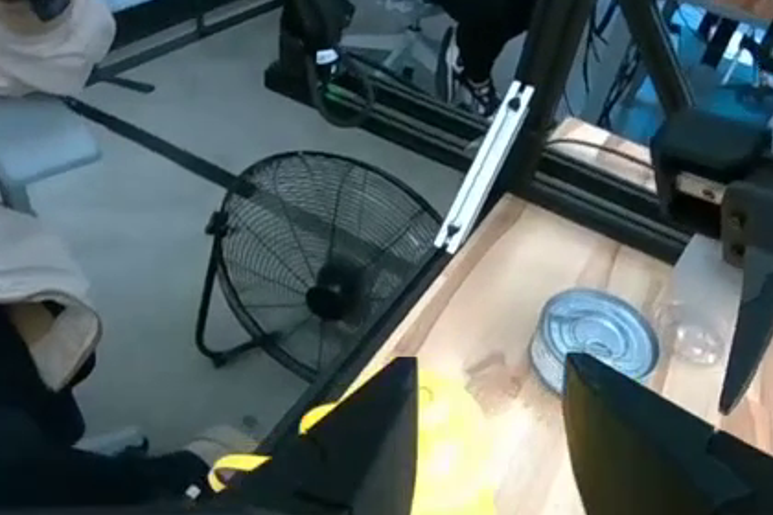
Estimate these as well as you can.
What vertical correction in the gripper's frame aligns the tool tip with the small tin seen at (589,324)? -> Down: 12 cm.
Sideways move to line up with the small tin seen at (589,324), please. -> Right: 9 cm.
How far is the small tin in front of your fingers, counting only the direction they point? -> ~29 cm.
